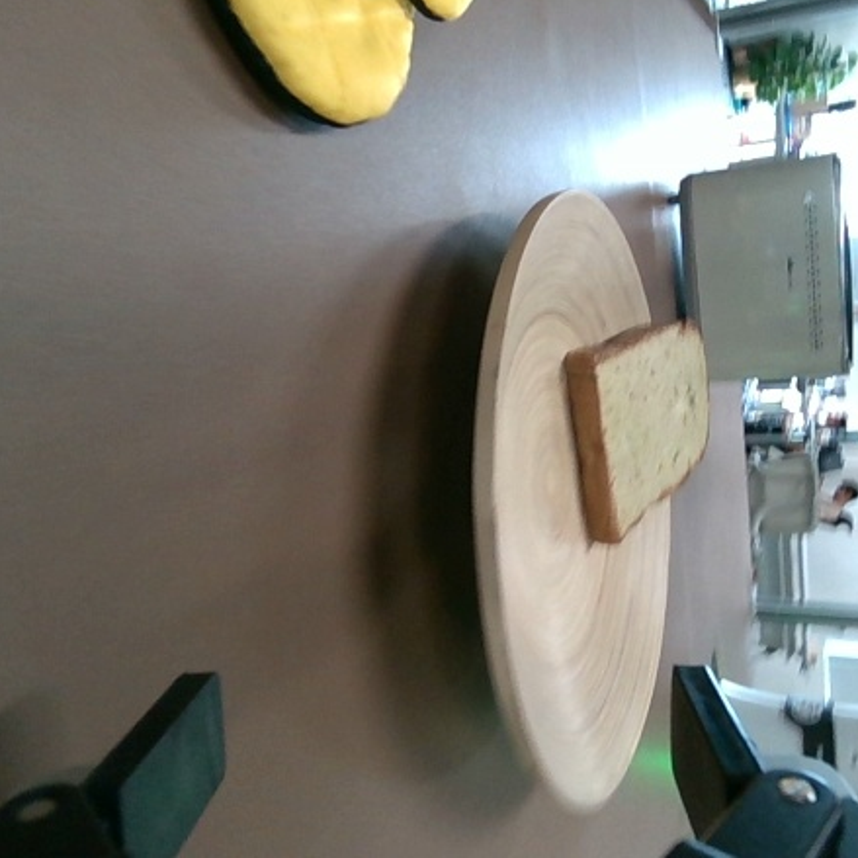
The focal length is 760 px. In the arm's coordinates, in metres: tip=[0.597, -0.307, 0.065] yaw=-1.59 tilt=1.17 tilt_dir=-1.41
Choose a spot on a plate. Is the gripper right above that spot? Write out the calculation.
Plate: pixel (552, 585)
Going straight down, the gripper lands at: (205, 654)
Offset right in the picture: about 0.185 m
Offset up in the picture: about -0.011 m (measured parallel to the ground, though from here the point appears above the landing spot)
Picture right, in the arm's axes = (cos(yaw), sin(yaw)) = (cos(-1.59), sin(-1.59)) = (-0.019, -1.000)
Picture up, in the arm's axes = (-sin(yaw), cos(yaw)) = (1.000, -0.019)
Move = offset right * picture right + offset up * picture up = 0.185 * (-0.019, -1.000) + (-0.011) * (1.000, -0.019) = (-0.015, -0.185) m
Goal = tip + move = (0.597, -0.307) + (-0.015, -0.185) = (0.582, -0.492) m
Distance to move = sqrt((-0.015)^2 + (-0.185)^2) = 0.186 m
Lined up (within 0.02 m)? 0.186 >= 0.02, so no
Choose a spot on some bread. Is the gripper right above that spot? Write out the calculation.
Bread: pixel (647, 425)
Going straight down, the gripper lands at: (205, 654)
Offset right in the picture: about 0.287 m
Offset up in the picture: about 0.065 m
Picture right, in the arm's axes = (cos(yaw), sin(yaw)) = (cos(-1.59), sin(-1.59)) = (-0.019, -1.000)
Picture up, in the arm's axes = (-sin(yaw), cos(yaw)) = (1.000, -0.019)
Move = offset right * picture right + offset up * picture up = 0.287 * (-0.019, -1.000) + 0.065 * (1.000, -0.019) = (0.060, -0.288) m
Goal = tip + move = (0.597, -0.307) + (0.060, -0.288) = (0.657, -0.595) m
Distance to move = sqrt(0.060^2 + (-0.288)^2) = 0.294 m
Lined up (within 0.02 m)? 0.294 >= 0.02, so no
